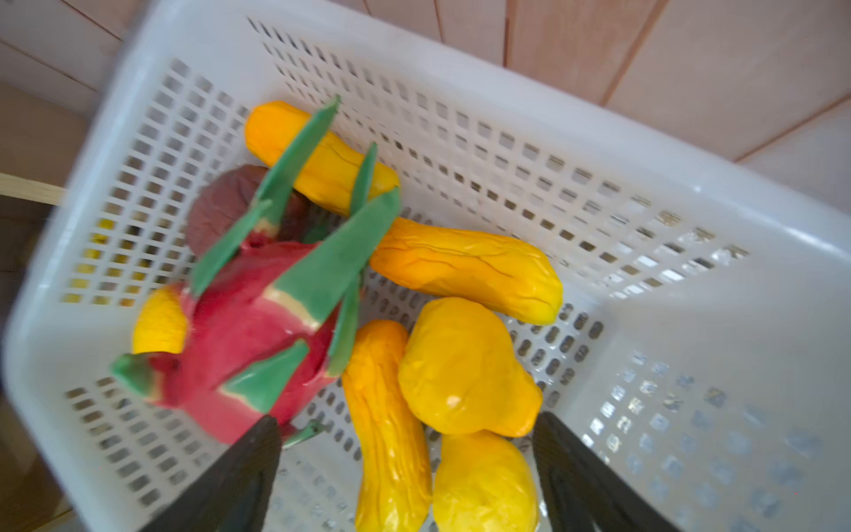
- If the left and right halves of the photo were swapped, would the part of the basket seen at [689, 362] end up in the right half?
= no
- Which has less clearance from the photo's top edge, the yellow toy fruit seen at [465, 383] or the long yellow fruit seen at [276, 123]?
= the long yellow fruit
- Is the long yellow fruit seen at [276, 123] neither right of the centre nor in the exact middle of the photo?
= yes
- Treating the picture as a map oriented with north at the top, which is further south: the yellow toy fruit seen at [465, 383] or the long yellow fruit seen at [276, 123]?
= the yellow toy fruit
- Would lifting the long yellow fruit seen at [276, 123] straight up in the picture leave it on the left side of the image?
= yes
